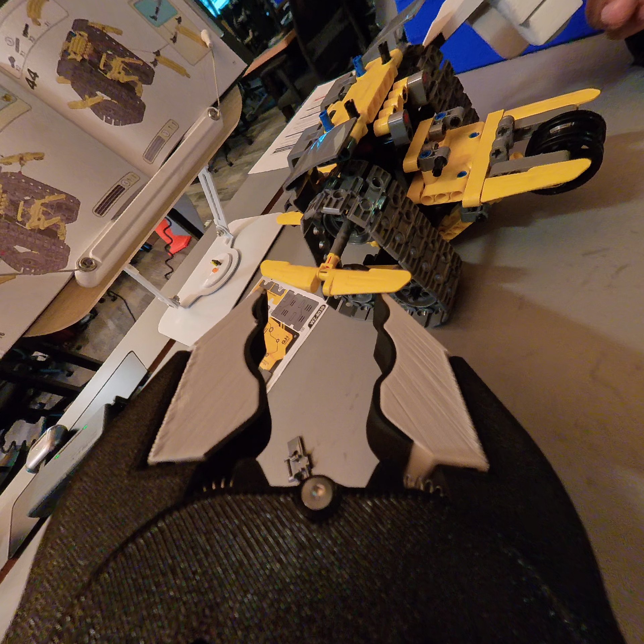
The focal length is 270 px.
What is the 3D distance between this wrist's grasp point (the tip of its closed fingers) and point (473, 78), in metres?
0.36

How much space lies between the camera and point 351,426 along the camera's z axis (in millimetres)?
184

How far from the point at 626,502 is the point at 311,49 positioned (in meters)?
2.20

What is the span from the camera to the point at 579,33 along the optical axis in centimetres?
25.1

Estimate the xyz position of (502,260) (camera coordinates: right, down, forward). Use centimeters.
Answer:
(12.6, -4.3, 18.8)

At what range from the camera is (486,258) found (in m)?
0.20

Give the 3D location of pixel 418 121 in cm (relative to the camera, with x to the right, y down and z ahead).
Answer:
(5.8, -12.0, 16.2)

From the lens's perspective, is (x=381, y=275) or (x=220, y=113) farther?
(x=220, y=113)

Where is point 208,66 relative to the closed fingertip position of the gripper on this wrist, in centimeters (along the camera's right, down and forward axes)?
(-11.7, -24.9, 12.6)

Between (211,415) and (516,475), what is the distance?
73 mm

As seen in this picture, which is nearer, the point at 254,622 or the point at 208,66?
the point at 254,622

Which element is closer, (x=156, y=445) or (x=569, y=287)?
(x=156, y=445)

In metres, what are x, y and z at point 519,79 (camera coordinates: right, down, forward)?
(0.200, -0.245, 0.274)

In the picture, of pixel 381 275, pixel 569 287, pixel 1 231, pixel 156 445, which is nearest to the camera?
pixel 156 445

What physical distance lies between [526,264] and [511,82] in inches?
9.42

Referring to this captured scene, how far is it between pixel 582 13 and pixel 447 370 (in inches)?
14.87

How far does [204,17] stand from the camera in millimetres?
285

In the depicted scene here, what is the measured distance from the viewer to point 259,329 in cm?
10.4

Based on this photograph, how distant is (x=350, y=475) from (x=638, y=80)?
1.165 feet

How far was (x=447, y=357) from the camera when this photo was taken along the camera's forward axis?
91 mm

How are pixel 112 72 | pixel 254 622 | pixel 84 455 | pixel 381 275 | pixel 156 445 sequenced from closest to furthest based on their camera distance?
pixel 254 622 → pixel 156 445 → pixel 381 275 → pixel 112 72 → pixel 84 455

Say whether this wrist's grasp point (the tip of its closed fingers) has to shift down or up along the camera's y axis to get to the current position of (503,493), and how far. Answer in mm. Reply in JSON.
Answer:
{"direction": "down", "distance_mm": 50}

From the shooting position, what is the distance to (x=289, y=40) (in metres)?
1.60

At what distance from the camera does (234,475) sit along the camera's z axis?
2.52 inches

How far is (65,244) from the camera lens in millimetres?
215

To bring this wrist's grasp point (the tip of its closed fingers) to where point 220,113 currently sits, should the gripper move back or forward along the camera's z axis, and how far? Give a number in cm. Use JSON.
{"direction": "forward", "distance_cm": 12.1}
